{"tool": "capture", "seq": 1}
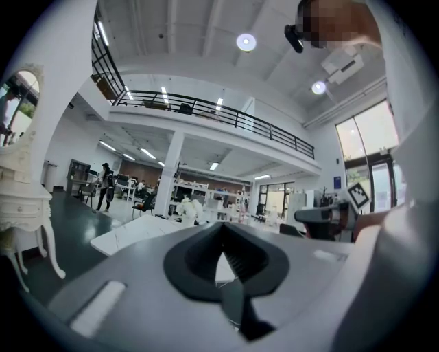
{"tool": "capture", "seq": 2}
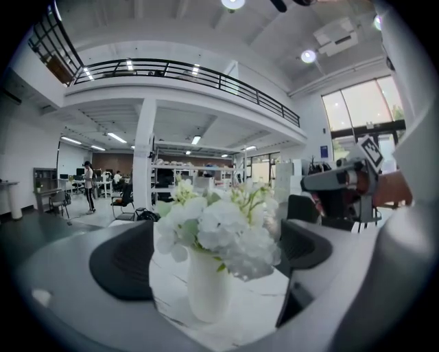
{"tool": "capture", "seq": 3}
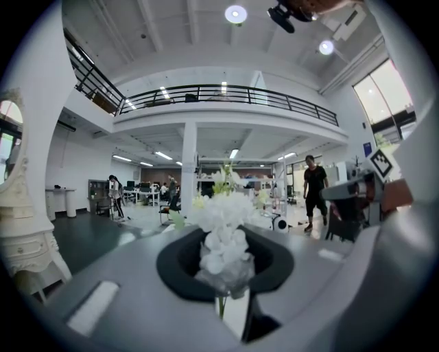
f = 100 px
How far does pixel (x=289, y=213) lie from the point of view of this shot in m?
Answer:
about 3.77 m
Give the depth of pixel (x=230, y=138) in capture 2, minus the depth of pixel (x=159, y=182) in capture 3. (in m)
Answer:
-1.15 m
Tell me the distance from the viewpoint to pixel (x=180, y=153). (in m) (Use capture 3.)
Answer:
about 4.88 m
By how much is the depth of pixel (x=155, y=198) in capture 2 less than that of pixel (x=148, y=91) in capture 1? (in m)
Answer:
0.32 m
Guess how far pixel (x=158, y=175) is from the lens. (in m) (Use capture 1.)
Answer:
about 5.99 m
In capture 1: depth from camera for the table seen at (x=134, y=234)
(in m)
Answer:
about 0.49 m
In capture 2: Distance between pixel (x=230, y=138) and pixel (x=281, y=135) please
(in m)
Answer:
about 2.23 m
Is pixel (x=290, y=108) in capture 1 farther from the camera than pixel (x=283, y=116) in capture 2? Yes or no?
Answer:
yes
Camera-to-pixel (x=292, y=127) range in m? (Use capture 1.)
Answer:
about 3.87 m
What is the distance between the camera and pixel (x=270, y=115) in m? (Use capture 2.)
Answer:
about 2.52 m
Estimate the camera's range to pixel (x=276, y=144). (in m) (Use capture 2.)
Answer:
about 5.01 m
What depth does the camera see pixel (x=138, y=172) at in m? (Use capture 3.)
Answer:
about 5.69 m
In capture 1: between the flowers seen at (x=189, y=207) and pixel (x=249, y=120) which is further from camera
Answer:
pixel (x=249, y=120)
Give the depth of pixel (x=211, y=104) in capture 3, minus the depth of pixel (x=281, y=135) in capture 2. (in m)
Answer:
-1.05 m
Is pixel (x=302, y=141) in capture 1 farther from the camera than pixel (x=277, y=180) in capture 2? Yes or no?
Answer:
no
